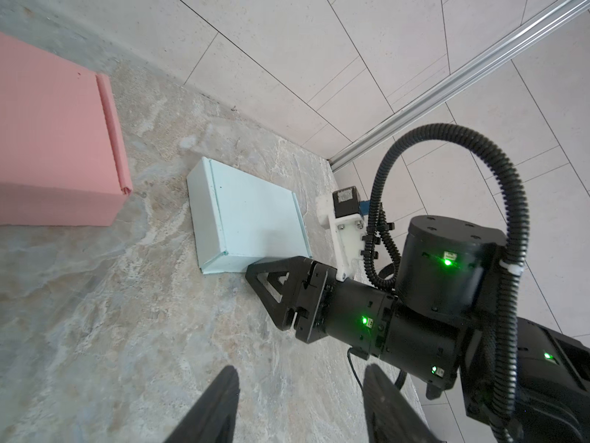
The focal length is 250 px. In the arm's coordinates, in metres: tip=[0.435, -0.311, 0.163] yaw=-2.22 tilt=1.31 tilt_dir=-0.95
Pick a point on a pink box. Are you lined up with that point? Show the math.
Pink box: pixel (43, 163)
Spot straight below the gripper: (130, 418)
Gap right in the picture ≈ -0.114 m
Gap up in the picture ≈ 0.108 m
Picture right, in the arm's axes = (cos(yaw), sin(yaw)) = (cos(-2.22), sin(-2.22)) = (-0.605, -0.797)
Picture up, in the arm's axes = (-sin(yaw), cos(yaw)) = (0.797, -0.605)
Move = gap right × picture right + gap up × picture up = -0.114 × (-0.605, -0.797) + 0.108 × (0.797, -0.605) = (0.155, 0.026) m
Target = tip + move = (0.435, -0.311) + (0.155, 0.026) = (0.590, -0.285) m
Length of the move = √(0.155² + 0.026²) = 0.157 m
Lined up (within 0.02 m)? 0.157 ≥ 0.02, so no
